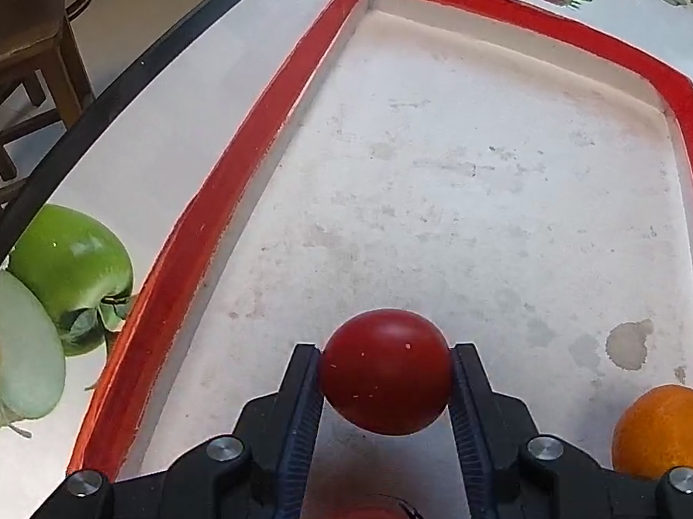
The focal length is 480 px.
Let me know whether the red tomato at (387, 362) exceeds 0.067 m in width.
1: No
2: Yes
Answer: 1
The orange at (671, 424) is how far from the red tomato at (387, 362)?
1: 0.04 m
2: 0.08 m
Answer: 2
